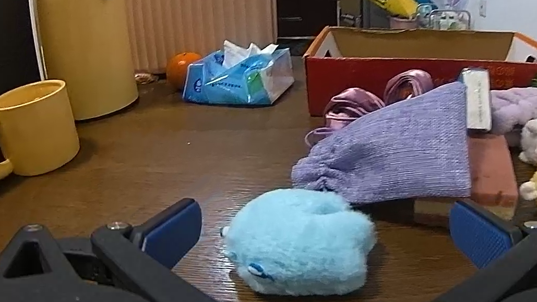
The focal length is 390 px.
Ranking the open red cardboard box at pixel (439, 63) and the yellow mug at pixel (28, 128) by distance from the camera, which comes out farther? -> open red cardboard box
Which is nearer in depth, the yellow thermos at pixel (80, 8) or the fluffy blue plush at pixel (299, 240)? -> fluffy blue plush
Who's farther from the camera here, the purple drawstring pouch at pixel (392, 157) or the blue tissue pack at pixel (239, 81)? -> blue tissue pack
